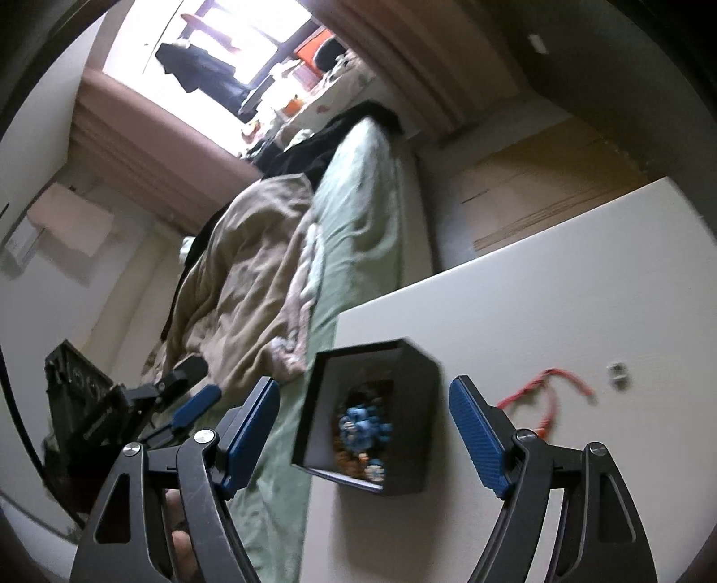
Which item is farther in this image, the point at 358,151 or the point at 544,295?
the point at 358,151

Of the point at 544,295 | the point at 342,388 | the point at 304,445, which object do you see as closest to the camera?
the point at 544,295

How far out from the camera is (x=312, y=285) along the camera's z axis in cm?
46.3

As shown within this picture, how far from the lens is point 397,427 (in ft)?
0.561

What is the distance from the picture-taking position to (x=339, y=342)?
1.139 ft

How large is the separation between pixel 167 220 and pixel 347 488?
2.501 meters

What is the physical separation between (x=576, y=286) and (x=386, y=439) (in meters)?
0.194

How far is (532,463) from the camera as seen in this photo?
61 mm

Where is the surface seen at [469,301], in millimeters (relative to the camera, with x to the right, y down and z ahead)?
(99, -6, 243)

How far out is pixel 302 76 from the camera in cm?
157.0

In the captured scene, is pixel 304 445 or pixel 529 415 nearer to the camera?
pixel 529 415

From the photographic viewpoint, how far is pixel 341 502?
0.726 feet

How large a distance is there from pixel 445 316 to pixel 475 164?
3.543 feet

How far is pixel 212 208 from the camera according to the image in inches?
70.47

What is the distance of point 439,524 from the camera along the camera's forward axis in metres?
0.156

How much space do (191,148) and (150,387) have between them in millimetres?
1898

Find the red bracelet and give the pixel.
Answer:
(533, 384)

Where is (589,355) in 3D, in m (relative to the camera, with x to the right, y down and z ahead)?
(0.159, 0.033, 0.143)
